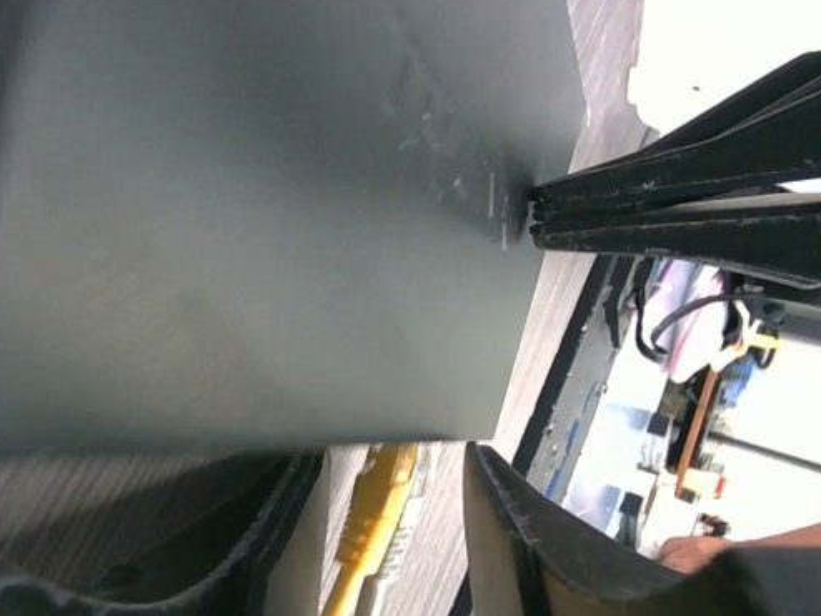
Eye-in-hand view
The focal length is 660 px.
- fingers to the yellow plug located at (385,478) how far
- Approx. 0.3 in.
